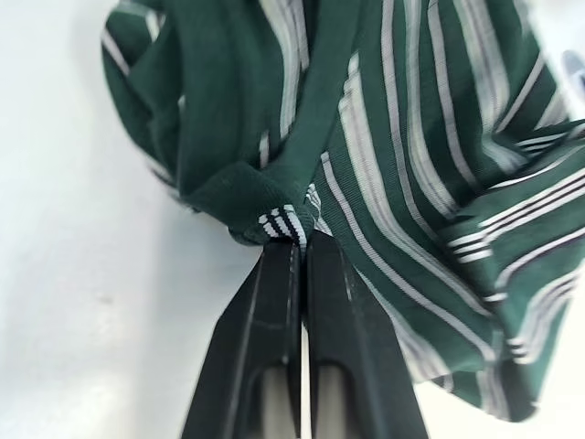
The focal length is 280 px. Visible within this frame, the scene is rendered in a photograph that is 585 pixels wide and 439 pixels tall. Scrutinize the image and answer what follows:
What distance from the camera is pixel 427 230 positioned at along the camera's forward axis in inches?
5.49

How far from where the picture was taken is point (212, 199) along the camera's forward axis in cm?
8.7

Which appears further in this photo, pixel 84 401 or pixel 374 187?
pixel 374 187

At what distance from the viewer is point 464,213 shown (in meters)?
0.132

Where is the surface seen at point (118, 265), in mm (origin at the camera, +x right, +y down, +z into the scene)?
(-61, 12, 96)

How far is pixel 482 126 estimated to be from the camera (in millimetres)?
143

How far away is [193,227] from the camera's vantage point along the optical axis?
103 mm

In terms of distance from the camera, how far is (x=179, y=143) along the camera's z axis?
0.089m

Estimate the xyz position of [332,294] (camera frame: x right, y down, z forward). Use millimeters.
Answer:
(8, 14, 63)

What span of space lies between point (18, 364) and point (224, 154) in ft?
0.296

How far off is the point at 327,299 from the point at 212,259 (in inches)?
2.24

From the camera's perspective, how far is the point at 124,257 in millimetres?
97

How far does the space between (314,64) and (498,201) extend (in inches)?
4.25

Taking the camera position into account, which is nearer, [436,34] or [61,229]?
[61,229]

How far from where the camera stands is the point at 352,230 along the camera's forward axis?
13.0 cm

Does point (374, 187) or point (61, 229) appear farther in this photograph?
point (374, 187)

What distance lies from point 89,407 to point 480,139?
7.85 inches

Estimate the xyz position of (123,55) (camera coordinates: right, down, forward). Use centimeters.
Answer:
(-5.7, -5.8, 9.2)

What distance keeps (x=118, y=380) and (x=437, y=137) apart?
17.6 centimetres

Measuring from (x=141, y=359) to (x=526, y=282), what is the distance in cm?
16.9

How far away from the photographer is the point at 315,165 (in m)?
0.117
